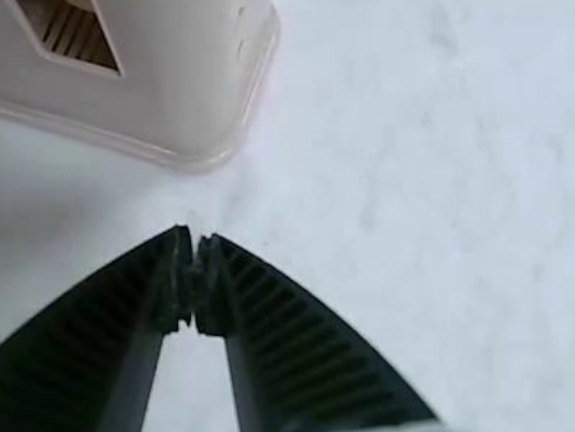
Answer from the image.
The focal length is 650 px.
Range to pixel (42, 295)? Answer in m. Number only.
0.201
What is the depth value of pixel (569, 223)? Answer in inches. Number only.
8.5
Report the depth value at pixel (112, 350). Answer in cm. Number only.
10.0
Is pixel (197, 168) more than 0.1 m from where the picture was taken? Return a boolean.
true
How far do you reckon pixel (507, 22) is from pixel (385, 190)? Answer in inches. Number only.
3.1
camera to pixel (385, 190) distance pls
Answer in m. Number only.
0.216
